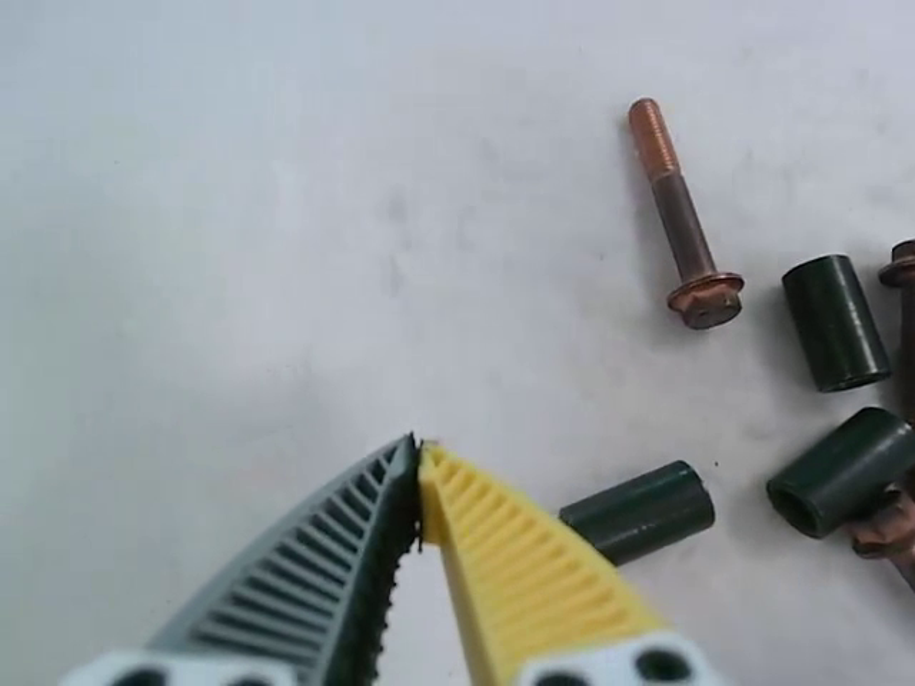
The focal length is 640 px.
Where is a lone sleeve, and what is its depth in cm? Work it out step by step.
Position in the image: (638, 510)
Endpoints: (624, 483), (653, 550)
Span in the image = √((653 - 624)² + (550 - 483)²) = 73 px
Physical span ≈ 1.9 cm
Depth = focal length · physical span / span in the image = 640 · 1.9 / 73 = 16.7 cm
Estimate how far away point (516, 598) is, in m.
0.093
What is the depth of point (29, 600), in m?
0.186
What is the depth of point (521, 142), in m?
0.223
